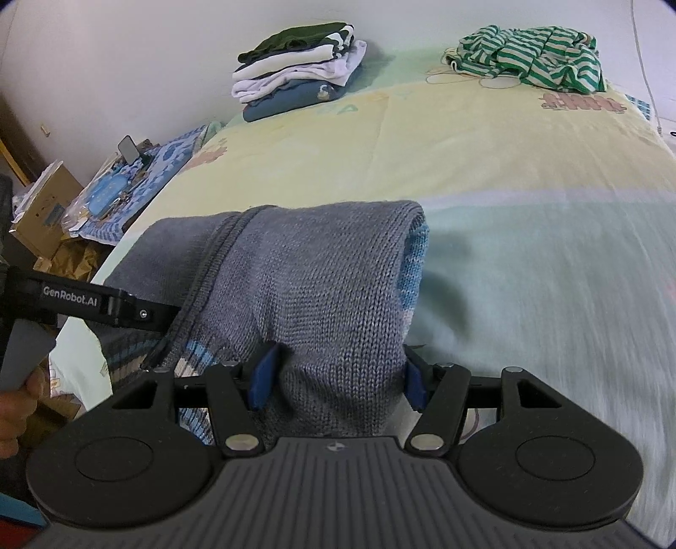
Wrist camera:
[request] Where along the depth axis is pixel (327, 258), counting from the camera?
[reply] 14 cm or so.
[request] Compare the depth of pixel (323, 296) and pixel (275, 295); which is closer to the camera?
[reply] Looks like pixel (323, 296).
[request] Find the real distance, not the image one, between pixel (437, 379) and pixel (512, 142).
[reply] Roughly 27 cm in a straight line.
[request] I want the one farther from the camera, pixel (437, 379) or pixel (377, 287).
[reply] Pixel (377, 287) is farther.
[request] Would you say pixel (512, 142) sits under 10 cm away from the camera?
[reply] Nope.
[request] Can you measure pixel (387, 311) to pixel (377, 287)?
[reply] Just about 1 cm.
